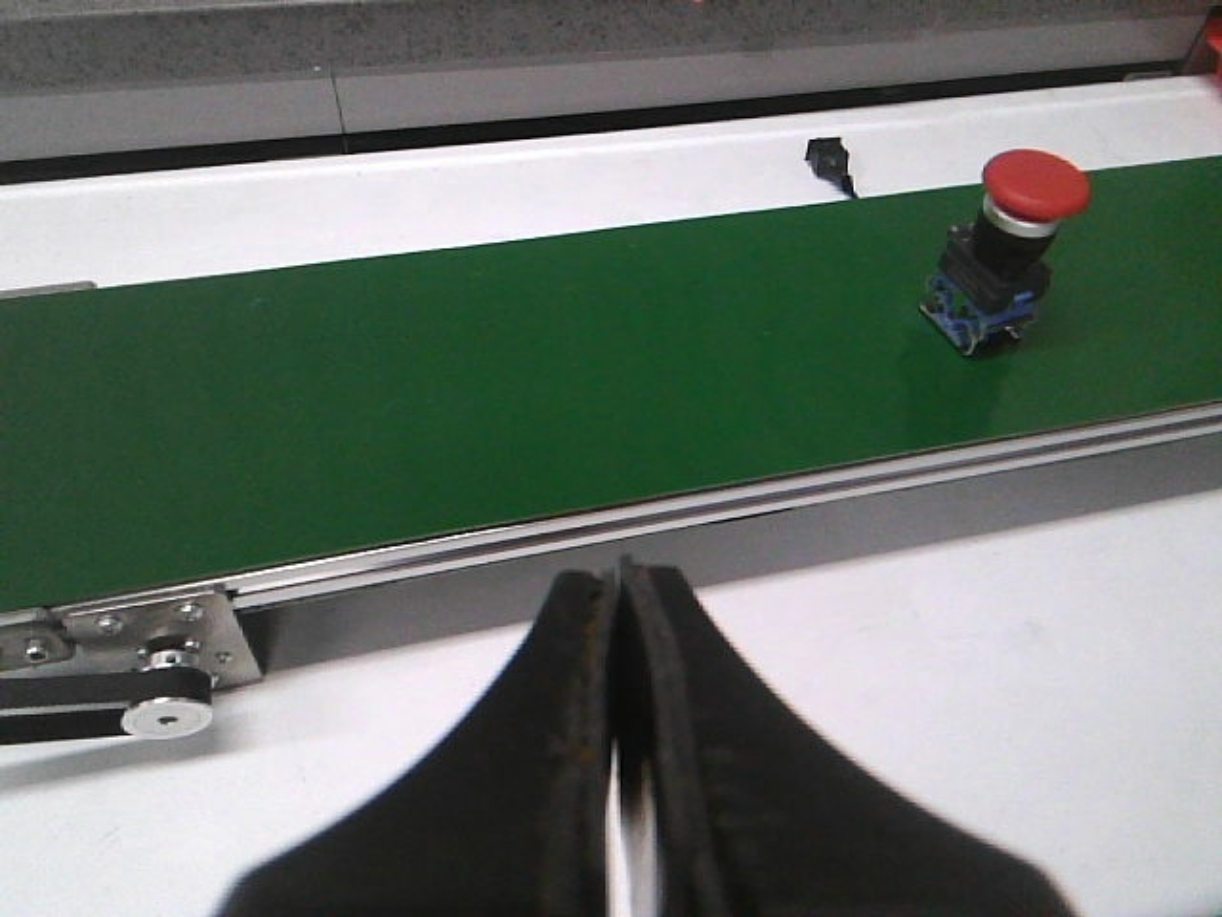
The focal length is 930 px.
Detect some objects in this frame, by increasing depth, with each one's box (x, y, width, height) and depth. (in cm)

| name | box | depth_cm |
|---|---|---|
| small black plastic part | [0, 667, 212, 78] | 29.4 |
| silver metal bracket | [0, 588, 262, 102] | 30.8 |
| red and black cylinder | [972, 149, 118, 132] | 32.4 |
| green board | [0, 159, 1222, 450] | 34.4 |
| small black plastic part | [806, 138, 53, 61] | 57.1 |

